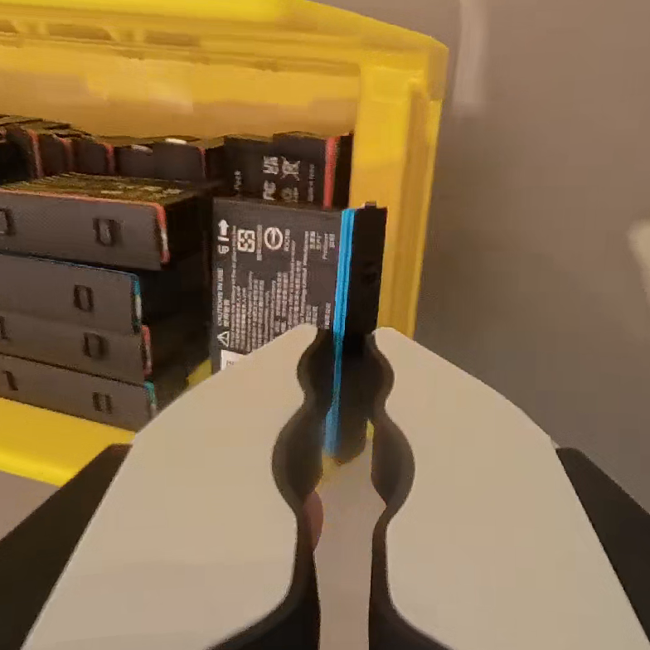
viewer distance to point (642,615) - 0.067m
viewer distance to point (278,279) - 0.148m
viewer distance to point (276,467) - 0.090m
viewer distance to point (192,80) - 0.220m
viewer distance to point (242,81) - 0.214m
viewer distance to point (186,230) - 0.161m
